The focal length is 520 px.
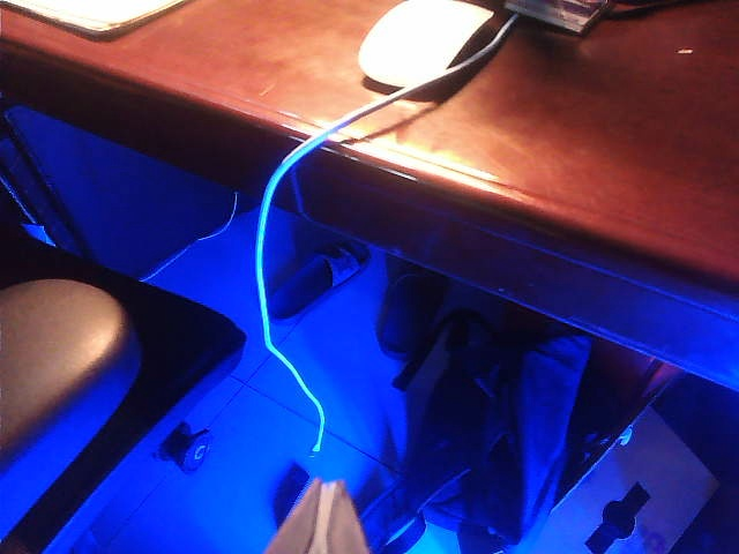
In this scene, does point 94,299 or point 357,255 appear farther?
point 357,255

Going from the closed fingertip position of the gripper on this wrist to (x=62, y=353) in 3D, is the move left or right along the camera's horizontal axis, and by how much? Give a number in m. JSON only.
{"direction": "left", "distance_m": 0.145}

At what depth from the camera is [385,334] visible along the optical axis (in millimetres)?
1107

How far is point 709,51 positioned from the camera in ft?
1.08

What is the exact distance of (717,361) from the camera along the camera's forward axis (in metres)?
0.23

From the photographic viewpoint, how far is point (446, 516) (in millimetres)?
717

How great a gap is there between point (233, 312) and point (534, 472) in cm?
78.1

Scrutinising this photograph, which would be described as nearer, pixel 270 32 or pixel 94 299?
pixel 94 299

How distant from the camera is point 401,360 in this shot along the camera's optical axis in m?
1.09

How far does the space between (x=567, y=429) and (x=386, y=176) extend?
1.728 ft

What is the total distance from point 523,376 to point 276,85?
504 millimetres

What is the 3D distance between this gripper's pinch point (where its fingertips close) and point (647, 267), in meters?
0.18

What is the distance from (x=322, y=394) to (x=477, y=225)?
33.34 inches

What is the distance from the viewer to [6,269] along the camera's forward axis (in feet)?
1.91

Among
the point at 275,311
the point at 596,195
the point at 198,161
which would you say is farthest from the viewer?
the point at 275,311

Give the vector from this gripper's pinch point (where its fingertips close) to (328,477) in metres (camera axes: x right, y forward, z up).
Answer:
(-0.081, 0.841, -0.317)

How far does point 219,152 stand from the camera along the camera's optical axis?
12.55 inches

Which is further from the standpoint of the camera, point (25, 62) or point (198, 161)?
point (25, 62)

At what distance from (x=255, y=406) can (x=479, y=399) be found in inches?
18.68

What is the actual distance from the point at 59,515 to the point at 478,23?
0.44 metres

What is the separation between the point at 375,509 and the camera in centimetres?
82.6

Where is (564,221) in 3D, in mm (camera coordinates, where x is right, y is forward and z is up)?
(82, 234, 26)

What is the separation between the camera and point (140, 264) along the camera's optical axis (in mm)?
1217

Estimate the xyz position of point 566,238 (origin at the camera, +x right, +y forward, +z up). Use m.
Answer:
(0.083, 0.234, 0.018)

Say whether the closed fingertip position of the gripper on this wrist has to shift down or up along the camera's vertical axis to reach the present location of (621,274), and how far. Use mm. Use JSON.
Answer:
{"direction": "up", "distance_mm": 40}

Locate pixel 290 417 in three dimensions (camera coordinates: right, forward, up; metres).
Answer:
(-0.172, 1.015, -0.269)

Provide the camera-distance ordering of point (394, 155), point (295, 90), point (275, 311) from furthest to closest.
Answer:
point (275, 311) → point (295, 90) → point (394, 155)
